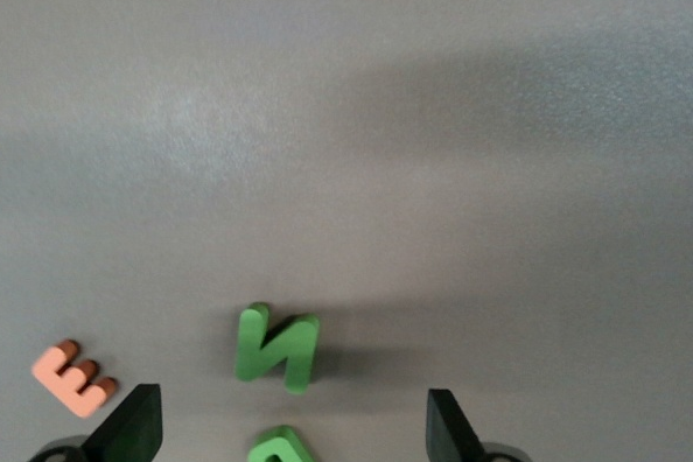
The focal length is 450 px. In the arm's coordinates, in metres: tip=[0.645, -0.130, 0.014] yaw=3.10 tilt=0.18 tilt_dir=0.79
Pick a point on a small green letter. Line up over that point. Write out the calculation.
Small green letter: pixel (279, 459)
Where the gripper would land: (301, 390)
Offset right in the picture: about -0.011 m
Offset up in the picture: about -0.038 m
Picture right, in the arm's axes = (cos(yaw), sin(yaw)) = (cos(3.10), sin(3.10)) = (-0.999, 0.042)
Picture up, in the arm's axes = (-sin(yaw), cos(yaw)) = (-0.042, -0.999)
Move = offset right * picture right + offset up * picture up = -0.011 * (-0.999, 0.042) + (-0.038) * (-0.042, -0.999) = (0.013, 0.037) m
Target = tip + move = (0.645, -0.130) + (0.013, 0.037) = (0.658, -0.093) m
Distance to move = sqrt(0.013^2 + 0.037^2) = 0.039 m
Lined up before moving (within 0.02 m)? 0.039 >= 0.02, so no
